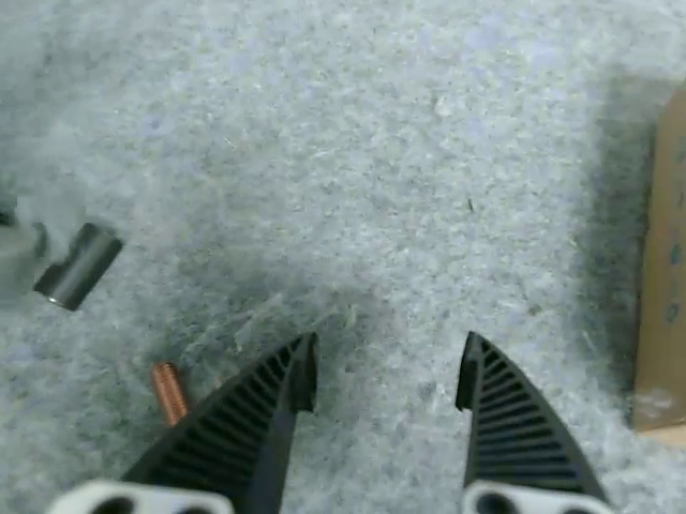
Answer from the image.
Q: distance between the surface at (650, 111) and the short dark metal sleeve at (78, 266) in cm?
26.9 centimeters.
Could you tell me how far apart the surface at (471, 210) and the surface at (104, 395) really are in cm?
16.6 centimeters.
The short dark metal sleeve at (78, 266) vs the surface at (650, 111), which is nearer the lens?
The short dark metal sleeve at (78, 266).
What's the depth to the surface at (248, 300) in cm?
19.8 centimeters.
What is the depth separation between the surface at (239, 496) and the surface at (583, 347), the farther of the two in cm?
10.7 centimeters.
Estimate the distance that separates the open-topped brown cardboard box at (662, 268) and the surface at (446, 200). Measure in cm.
8.7 centimeters.
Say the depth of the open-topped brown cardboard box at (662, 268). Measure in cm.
18.0 centimeters.
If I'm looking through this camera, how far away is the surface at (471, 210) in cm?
21.4 centimeters.
